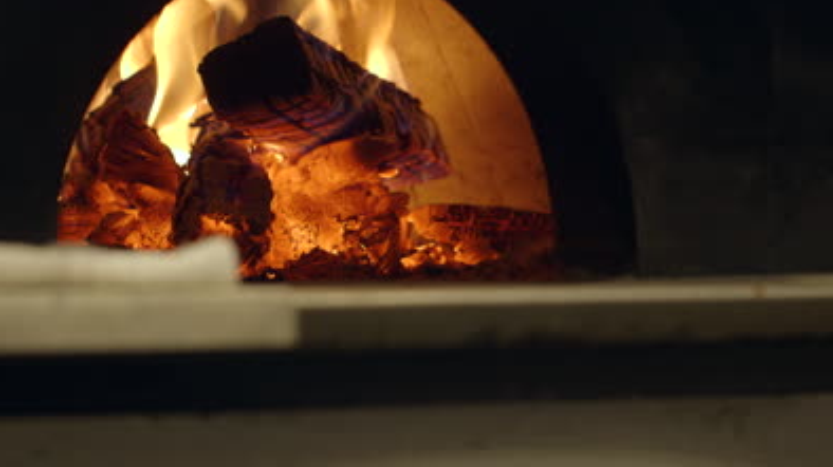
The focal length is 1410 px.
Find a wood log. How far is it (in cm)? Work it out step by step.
Pixel: (320, 102)
Opposite edges: (206, 55), (447, 159)
Apparent span = √((447 - 206)² + (159 - 55)²) = 262 px
True span ≈ 25.0 cm
Distance from the camera = focal length × true span / apparent span = 1410 × 25.0 / 262 = 134.5 cm
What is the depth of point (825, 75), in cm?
117.4
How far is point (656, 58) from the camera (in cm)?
115.3
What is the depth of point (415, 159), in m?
1.43
